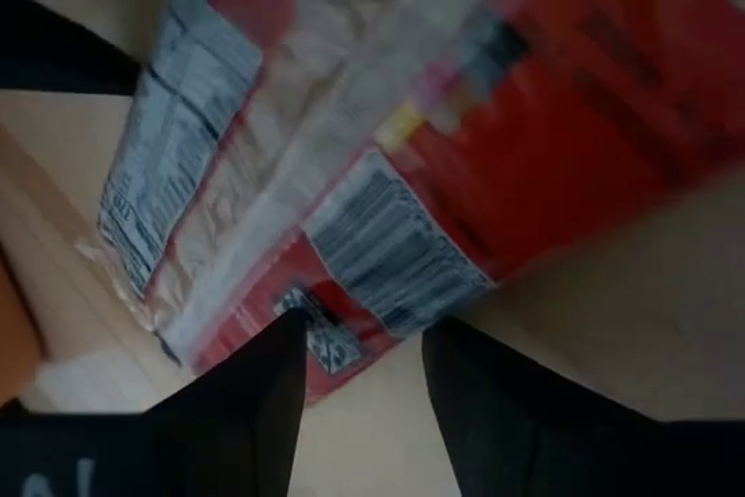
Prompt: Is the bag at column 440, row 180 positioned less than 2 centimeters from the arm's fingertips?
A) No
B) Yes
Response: A

